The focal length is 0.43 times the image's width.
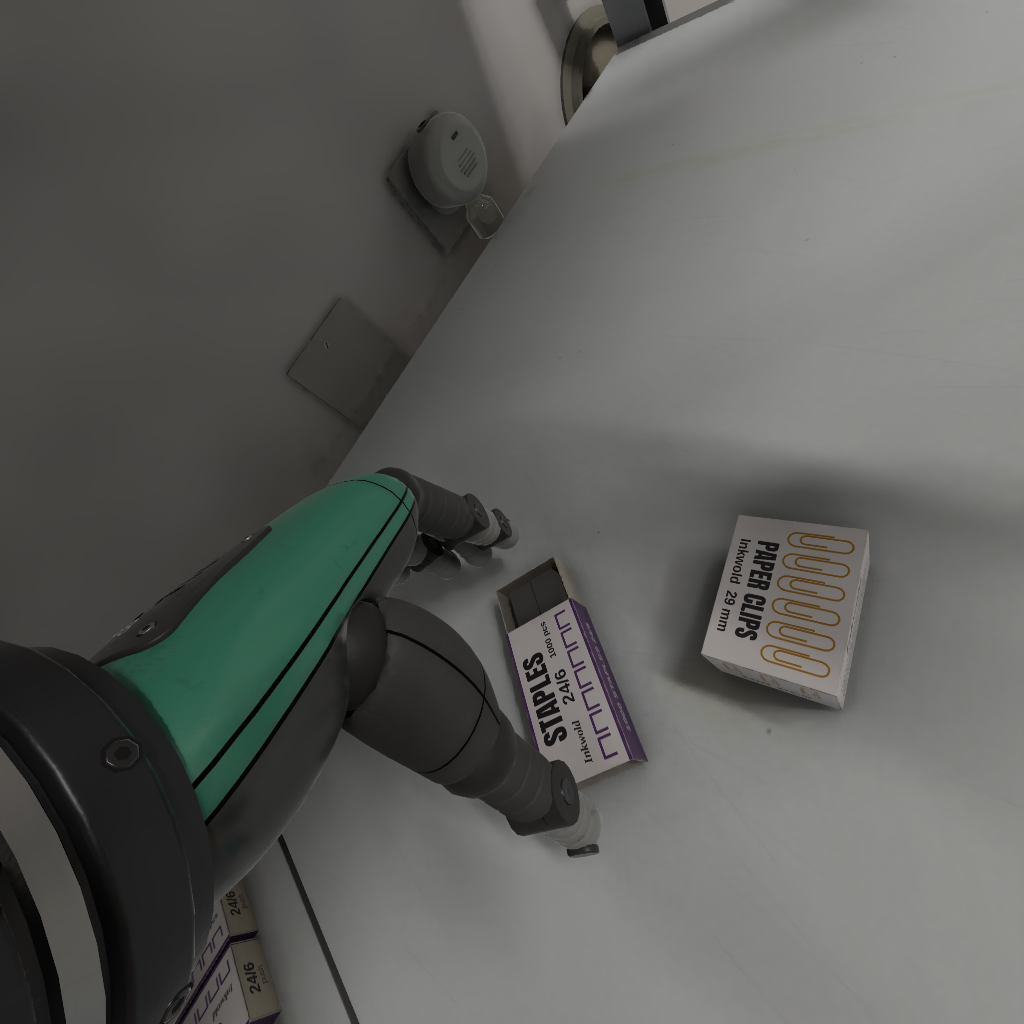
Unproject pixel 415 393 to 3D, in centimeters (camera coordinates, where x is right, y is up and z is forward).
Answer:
(-8.3, 10.2, 40.3)

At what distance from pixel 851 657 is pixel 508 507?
0.177 meters

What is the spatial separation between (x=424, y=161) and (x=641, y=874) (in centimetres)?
50.3

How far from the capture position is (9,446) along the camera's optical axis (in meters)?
0.325

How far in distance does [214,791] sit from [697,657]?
0.168m

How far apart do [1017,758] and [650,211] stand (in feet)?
1.136

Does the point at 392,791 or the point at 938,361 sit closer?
the point at 938,361

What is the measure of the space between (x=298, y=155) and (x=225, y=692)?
465mm

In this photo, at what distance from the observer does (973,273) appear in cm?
19.1

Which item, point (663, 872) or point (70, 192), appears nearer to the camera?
point (663, 872)

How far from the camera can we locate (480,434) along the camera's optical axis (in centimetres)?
32.7

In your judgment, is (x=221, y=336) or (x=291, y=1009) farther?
(x=221, y=336)

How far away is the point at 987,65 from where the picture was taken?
0.755 feet

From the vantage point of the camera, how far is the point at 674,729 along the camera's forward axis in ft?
0.588

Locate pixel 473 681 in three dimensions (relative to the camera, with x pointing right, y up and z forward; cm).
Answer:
(-0.9, -3.8, 10.5)

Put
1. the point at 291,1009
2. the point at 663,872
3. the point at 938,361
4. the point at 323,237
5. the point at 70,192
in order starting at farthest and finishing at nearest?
the point at 323,237
the point at 70,192
the point at 291,1009
the point at 938,361
the point at 663,872

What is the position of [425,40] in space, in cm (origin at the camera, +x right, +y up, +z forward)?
(-7.7, 41.9, 41.8)

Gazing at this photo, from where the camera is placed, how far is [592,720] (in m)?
0.182

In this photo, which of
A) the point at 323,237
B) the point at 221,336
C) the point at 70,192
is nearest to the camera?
the point at 70,192

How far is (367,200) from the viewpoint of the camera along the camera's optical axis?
427 mm

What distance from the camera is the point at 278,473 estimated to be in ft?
1.469

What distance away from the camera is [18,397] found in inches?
12.65

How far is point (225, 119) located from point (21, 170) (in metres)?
0.133
